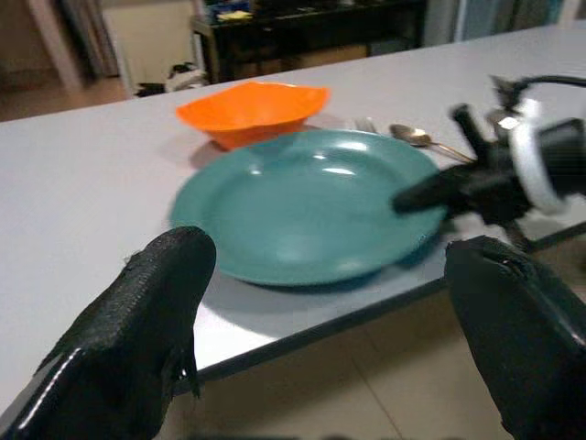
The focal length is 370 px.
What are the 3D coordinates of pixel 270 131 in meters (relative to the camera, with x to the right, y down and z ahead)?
(-0.026, -0.102, 0.413)

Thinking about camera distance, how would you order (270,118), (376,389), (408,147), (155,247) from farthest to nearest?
(376,389)
(270,118)
(408,147)
(155,247)

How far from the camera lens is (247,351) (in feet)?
0.736

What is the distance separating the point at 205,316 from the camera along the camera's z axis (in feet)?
0.816

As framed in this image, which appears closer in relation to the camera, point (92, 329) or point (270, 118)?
point (92, 329)

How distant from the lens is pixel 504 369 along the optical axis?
7.5 centimetres

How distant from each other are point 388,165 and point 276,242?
0.448ft

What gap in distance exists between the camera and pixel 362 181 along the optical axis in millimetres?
363

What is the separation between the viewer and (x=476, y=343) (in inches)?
3.34

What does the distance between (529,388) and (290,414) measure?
88.5cm

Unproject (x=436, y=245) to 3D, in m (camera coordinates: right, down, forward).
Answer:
(0.111, 0.017, 0.288)

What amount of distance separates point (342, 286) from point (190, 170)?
0.815ft

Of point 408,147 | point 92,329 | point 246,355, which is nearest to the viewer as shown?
point 92,329

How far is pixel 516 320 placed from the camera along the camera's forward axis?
7.1 cm

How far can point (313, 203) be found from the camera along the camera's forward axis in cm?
34.9

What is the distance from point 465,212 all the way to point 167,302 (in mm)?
267

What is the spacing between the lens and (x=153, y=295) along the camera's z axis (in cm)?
6.7

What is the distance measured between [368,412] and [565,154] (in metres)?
0.790

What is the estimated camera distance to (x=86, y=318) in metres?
0.062

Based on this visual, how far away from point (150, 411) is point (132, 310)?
2.1 cm

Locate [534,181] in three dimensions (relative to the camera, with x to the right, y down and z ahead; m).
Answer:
(0.142, -0.025, 0.217)

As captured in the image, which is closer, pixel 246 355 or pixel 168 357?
pixel 168 357

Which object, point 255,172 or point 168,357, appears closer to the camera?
point 168,357
